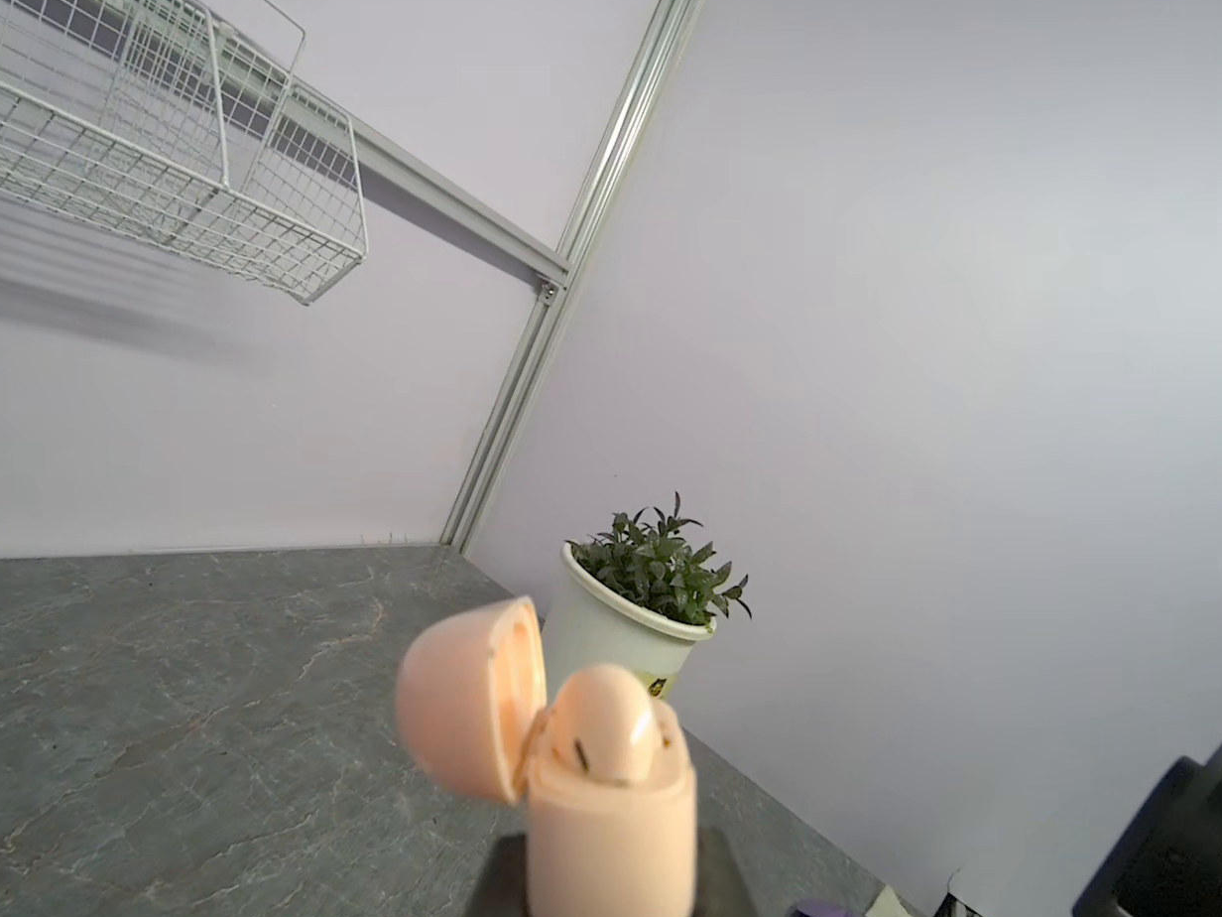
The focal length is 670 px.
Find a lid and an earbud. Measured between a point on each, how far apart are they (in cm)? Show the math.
Lid: at (473, 693), depth ≈ 8.1 cm
Earbud: at (605, 730), depth ≈ 7.7 cm
Gap across the image ≈ 1.6 cm
Depth gap = 8.1 - 7.7 = 0.4 cm
Distance = √(gap across the image² + depth gap²) = √(1.6² + 0.4²) = 1.6 cm
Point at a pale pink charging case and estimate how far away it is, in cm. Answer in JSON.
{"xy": [612, 838], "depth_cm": 7.2}
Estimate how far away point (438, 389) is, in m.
0.841
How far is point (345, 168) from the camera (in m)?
0.600
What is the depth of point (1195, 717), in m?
0.615
